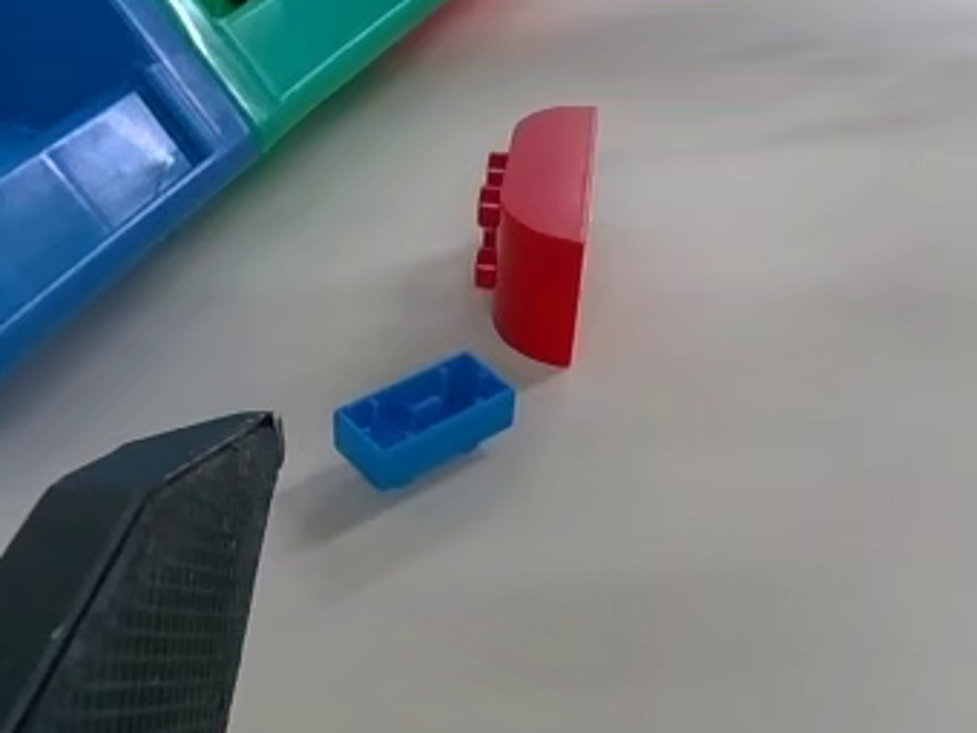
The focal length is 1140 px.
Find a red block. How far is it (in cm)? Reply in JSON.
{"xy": [538, 182], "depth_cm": 23.9}
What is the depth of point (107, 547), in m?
0.07
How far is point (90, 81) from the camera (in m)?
0.24
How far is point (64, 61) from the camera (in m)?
0.24
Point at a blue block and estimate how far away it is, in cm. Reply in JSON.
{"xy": [397, 432], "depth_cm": 21.2}
